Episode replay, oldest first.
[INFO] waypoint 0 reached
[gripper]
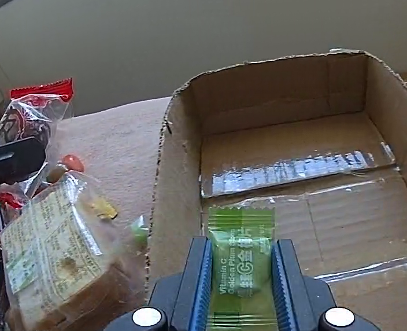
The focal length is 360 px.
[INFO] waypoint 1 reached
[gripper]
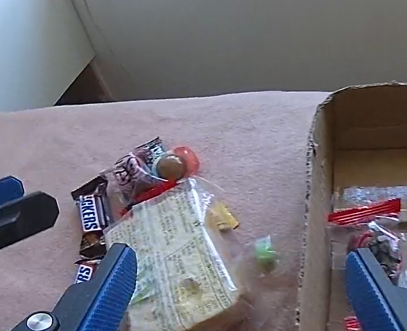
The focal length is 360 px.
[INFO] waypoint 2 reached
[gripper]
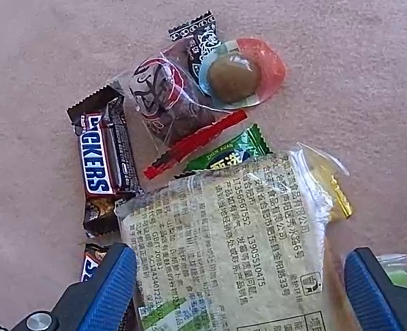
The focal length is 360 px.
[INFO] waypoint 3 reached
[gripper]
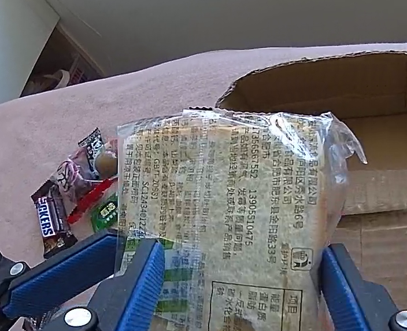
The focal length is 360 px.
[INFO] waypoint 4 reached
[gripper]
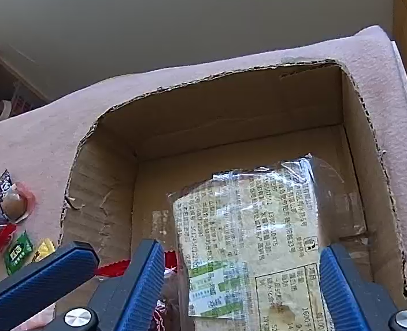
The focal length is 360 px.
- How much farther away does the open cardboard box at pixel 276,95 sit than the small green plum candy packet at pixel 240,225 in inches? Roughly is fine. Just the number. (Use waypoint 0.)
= 7
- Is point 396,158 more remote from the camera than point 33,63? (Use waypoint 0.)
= No
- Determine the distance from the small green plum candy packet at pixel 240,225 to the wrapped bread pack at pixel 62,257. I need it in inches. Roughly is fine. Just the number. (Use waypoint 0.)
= 5
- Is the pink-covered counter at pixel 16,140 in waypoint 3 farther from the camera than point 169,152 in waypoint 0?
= Yes
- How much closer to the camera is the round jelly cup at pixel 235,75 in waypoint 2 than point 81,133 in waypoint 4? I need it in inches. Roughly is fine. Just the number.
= 6
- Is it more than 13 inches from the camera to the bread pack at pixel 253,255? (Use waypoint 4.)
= No
